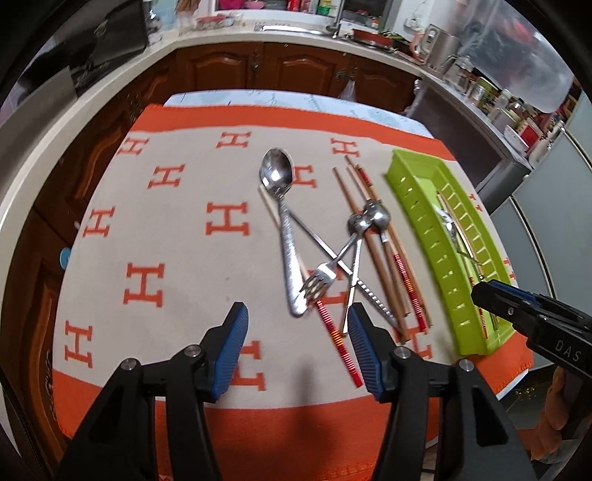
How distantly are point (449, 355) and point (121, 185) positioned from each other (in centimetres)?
46.2

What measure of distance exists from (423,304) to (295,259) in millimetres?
149

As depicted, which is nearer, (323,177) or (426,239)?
(426,239)

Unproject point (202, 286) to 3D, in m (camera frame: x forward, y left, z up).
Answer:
(0.195, 0.084, -0.033)

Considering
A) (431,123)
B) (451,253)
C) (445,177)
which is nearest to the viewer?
(451,253)

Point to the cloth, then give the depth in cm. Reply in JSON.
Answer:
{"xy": [177, 229], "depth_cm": 21.9}

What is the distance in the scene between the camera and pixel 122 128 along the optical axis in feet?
1.244

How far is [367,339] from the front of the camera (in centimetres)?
8.7

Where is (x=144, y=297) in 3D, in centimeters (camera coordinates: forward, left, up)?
(17.8, 14.3, -4.4)

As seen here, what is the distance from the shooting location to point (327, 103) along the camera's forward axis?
43.4 centimetres

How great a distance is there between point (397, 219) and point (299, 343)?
7.83 inches

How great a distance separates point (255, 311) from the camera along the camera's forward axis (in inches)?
7.59

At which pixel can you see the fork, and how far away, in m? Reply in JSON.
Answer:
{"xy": [318, 283], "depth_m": 0.214}

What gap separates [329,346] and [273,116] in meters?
0.370

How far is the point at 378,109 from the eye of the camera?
0.477 m

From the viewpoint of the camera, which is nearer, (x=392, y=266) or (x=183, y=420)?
(x=183, y=420)

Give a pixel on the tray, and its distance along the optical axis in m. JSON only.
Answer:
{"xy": [425, 229], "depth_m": 0.253}

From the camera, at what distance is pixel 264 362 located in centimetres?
17.2

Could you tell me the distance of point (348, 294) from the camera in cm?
21.3

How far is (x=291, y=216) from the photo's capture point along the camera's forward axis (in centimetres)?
25.0
